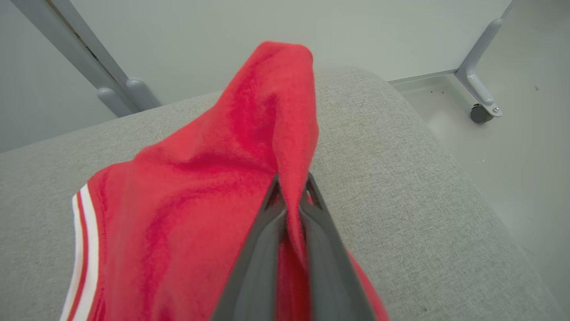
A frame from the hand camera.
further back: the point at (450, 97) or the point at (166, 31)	point at (450, 97)
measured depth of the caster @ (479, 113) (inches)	25.5
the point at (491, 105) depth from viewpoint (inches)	24.6
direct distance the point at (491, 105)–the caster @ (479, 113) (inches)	1.4
